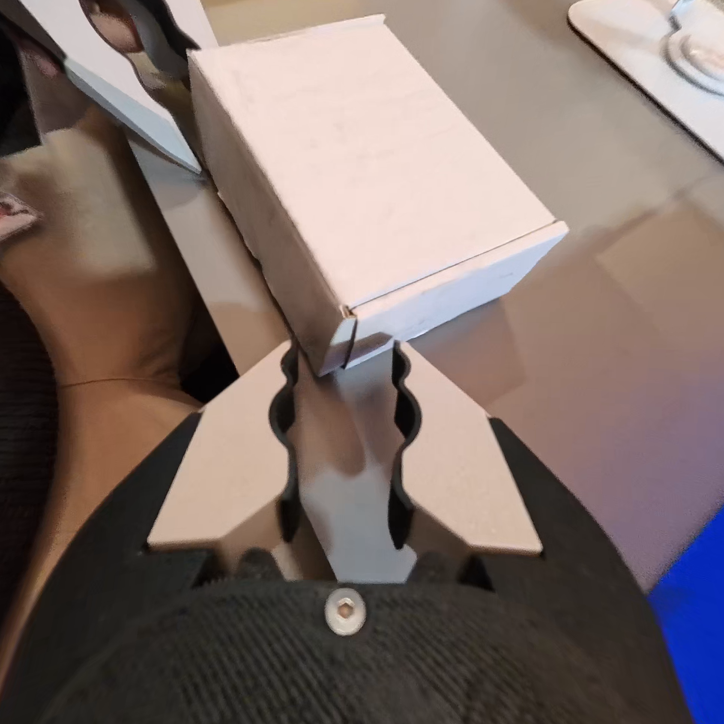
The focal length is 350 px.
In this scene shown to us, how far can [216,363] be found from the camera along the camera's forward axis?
327 mm

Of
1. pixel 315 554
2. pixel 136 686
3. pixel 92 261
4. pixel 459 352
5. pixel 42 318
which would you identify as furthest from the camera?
pixel 92 261

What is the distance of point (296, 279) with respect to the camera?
14.4 centimetres

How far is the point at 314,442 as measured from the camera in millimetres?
157

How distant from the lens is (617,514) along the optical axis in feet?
0.538

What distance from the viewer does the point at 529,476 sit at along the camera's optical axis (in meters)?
0.076

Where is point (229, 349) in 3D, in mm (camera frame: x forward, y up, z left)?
(167, 5, 65)

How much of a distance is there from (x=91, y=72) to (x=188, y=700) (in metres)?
0.233

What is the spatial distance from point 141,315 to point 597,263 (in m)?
0.313

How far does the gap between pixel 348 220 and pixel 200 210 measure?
111 millimetres

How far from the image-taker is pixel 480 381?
7.10 inches

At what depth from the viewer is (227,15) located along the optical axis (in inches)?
10.30

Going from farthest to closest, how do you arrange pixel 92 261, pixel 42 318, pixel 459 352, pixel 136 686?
pixel 92 261
pixel 42 318
pixel 459 352
pixel 136 686

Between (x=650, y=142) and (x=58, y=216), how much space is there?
0.449 metres

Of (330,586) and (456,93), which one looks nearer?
(330,586)

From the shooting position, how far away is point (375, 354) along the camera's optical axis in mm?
172

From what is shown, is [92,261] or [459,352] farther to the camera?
[92,261]

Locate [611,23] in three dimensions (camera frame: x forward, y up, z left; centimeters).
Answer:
(32.4, 29.5, -21.8)

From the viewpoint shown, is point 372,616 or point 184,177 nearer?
point 372,616

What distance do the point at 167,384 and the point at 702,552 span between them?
32.6cm

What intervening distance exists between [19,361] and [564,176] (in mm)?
358

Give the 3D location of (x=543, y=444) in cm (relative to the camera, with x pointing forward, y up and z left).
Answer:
(17.2, -4.1, -8.9)

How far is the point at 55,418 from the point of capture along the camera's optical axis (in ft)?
0.619
